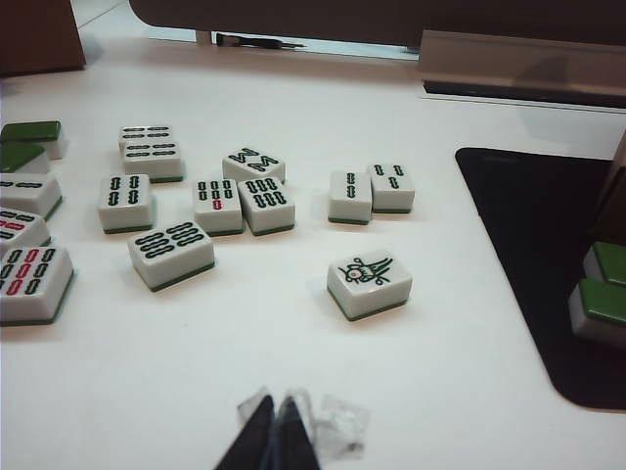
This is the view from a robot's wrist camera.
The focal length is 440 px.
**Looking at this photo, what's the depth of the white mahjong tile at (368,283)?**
About 26.5 cm

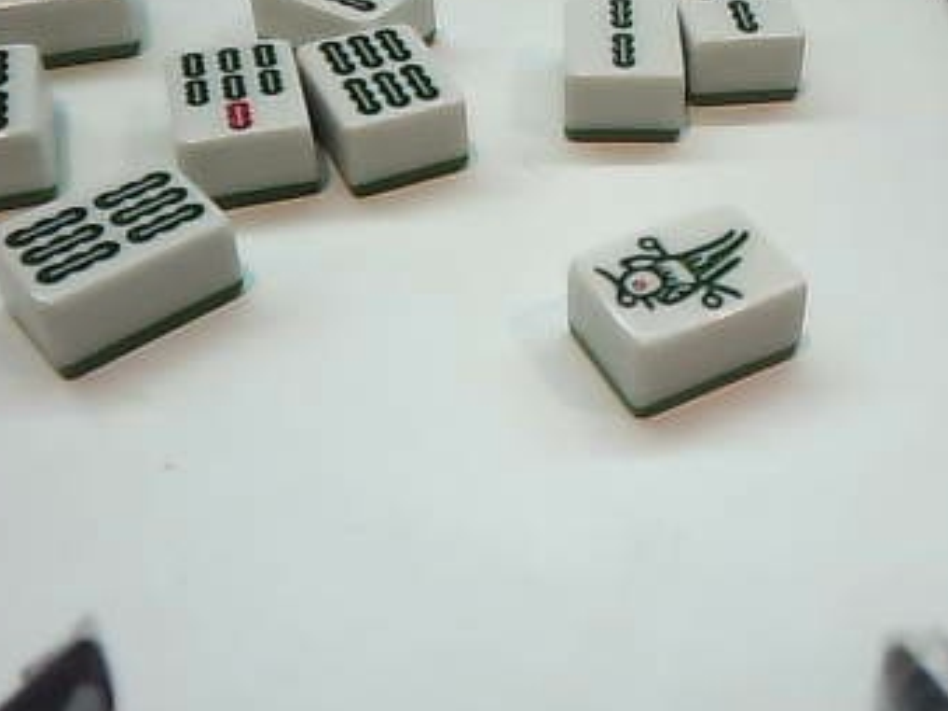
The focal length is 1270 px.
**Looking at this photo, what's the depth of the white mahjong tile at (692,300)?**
About 26.8 cm

